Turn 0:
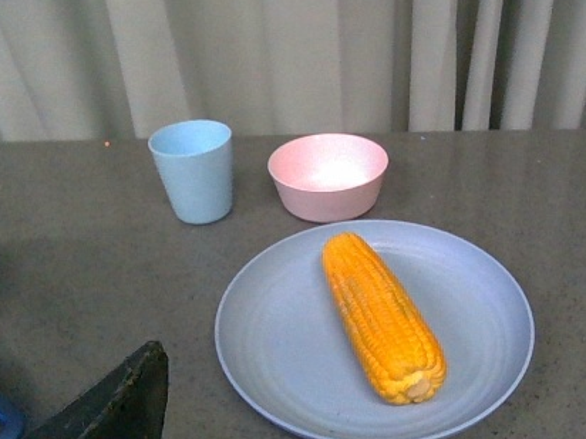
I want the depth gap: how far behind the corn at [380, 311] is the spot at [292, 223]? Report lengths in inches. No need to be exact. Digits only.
7
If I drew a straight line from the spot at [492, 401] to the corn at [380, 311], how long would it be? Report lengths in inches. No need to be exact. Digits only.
4
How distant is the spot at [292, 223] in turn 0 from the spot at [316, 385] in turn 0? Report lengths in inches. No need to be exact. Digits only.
8
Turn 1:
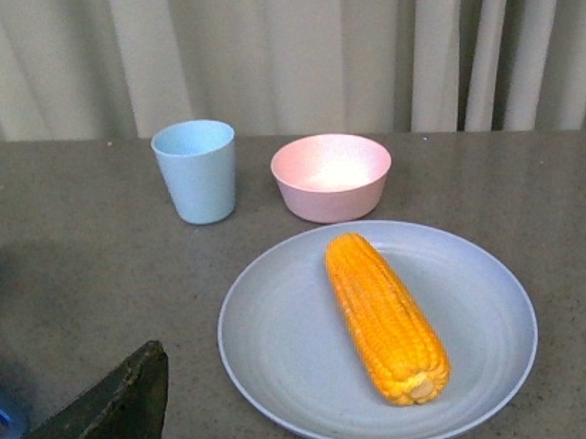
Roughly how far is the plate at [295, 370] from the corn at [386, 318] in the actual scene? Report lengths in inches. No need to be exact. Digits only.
3
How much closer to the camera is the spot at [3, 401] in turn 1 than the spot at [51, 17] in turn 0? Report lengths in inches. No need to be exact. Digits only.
15
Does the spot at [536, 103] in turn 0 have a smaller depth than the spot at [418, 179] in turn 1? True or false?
False.
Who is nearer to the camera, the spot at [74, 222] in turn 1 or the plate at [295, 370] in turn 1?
plate at [295, 370] in turn 1
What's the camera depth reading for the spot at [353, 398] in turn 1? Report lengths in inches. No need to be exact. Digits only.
14
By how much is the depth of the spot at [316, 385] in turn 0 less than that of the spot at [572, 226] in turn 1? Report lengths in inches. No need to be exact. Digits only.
5
